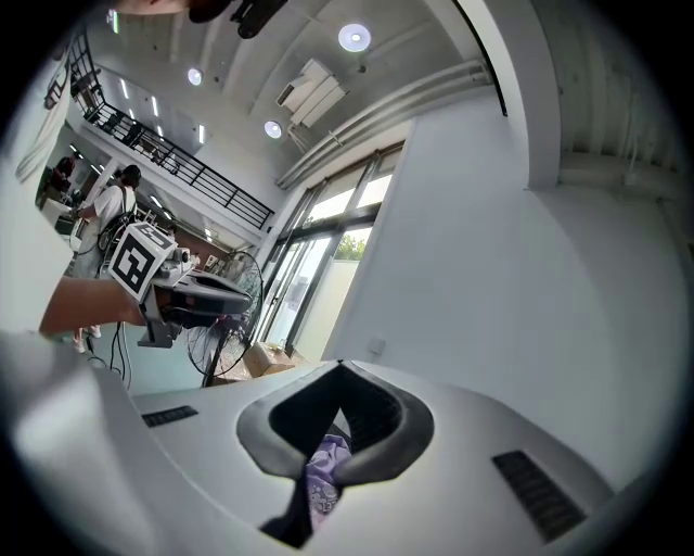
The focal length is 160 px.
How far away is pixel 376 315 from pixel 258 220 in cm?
477.4

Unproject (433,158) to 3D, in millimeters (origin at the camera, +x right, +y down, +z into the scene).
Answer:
(823, -1157, 1236)

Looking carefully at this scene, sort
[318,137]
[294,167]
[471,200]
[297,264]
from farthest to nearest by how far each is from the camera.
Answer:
1. [294,167]
2. [318,137]
3. [297,264]
4. [471,200]

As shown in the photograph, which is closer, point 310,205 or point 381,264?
point 381,264

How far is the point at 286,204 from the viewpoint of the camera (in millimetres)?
4057

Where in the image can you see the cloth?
(323, 472)

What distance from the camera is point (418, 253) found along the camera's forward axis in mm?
975

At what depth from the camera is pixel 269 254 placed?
12.956ft

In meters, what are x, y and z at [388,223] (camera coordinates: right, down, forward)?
(0.343, -0.460, 1.267)

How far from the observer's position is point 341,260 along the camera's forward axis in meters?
2.03

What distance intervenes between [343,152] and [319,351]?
11.844 feet

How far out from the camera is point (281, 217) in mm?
3996

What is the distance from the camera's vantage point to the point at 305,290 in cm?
224.2

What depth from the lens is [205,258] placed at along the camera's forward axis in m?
4.59

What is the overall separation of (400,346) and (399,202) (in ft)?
3.72

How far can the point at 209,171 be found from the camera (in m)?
3.05

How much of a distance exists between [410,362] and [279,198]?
5.33 meters

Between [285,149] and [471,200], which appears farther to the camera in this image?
[285,149]
